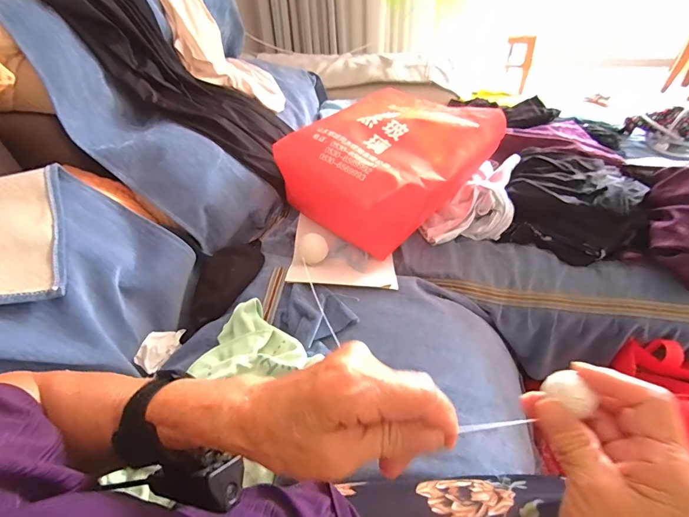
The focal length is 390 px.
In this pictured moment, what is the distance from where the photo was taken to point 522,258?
2.424ft

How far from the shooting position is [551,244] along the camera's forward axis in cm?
74.2

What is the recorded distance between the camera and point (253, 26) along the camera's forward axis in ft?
5.98

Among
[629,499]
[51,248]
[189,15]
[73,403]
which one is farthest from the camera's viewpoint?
[189,15]

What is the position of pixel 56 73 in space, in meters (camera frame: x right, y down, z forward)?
(-0.501, -0.321, 0.686)

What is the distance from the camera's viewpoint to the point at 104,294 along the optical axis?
0.58 metres

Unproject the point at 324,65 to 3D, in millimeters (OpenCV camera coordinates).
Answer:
(-70, -668, 1367)

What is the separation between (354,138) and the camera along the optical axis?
76.9cm

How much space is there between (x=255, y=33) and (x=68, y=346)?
1768 mm

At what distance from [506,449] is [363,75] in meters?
1.18

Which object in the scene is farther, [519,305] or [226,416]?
[519,305]

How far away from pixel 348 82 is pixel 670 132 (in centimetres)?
93.4

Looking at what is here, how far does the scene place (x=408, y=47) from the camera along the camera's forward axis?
5.517 ft

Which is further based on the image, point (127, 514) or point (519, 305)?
point (519, 305)

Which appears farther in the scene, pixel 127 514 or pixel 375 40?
pixel 375 40

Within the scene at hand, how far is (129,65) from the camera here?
0.79 metres

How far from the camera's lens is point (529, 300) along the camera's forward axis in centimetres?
70.7

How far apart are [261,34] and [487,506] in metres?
2.00

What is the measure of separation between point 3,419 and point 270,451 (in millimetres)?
168

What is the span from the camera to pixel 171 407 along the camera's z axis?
0.804 feet

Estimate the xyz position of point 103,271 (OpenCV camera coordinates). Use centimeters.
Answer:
(-35.9, 2.0, 58.8)

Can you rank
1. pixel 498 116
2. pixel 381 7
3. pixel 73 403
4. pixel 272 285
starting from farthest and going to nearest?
pixel 381 7 > pixel 498 116 > pixel 272 285 > pixel 73 403

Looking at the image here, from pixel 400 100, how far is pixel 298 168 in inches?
13.20
